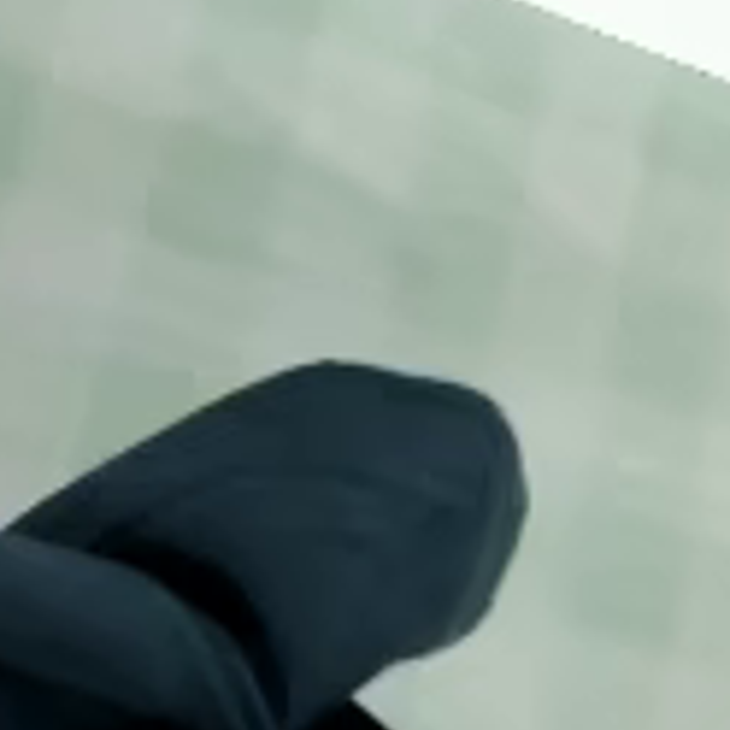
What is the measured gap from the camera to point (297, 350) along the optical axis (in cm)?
43.8

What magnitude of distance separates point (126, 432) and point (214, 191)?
86mm

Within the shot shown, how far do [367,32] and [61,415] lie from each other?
17.0 centimetres

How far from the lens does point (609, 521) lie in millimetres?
458

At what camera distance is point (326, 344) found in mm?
441

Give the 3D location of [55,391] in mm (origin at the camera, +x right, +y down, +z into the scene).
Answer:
(-95, 8, 411)

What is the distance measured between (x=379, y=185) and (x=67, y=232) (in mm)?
107

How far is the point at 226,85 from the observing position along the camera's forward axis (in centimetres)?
44.9

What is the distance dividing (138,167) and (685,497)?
215mm

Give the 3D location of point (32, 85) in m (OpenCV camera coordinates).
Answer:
(-0.106, -0.089, 0.429)

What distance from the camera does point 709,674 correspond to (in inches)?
17.97

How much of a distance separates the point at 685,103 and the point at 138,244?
0.21 m

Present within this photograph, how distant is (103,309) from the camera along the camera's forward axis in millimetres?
421

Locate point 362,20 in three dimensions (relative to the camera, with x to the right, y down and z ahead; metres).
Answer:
(-0.001, -0.117, 0.469)

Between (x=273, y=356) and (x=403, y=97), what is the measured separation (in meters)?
0.10

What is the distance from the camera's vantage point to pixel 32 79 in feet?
1.41

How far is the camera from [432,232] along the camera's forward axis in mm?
462

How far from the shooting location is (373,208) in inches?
17.99
